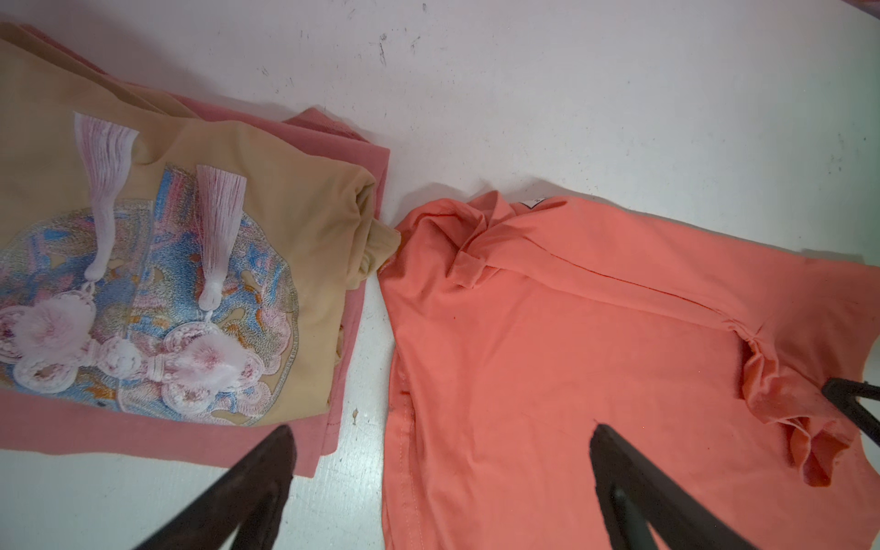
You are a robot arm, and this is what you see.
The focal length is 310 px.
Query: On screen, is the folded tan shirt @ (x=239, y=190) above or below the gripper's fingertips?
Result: Above
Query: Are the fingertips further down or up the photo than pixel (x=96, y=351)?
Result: Down
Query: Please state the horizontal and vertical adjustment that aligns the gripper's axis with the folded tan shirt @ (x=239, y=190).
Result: 11.2 cm left, then 4.8 cm up
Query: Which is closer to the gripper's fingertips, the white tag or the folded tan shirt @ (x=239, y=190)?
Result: The folded tan shirt
